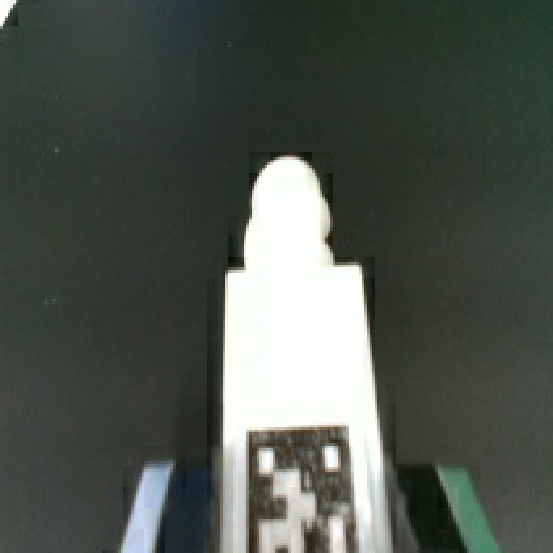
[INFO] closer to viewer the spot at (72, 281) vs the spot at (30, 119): The spot at (72, 281).
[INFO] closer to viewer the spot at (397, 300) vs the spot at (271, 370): The spot at (271, 370).
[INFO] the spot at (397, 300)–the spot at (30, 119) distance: 13.5cm.
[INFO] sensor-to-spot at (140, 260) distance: 13.1cm.
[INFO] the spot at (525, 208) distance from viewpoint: 14.0cm.
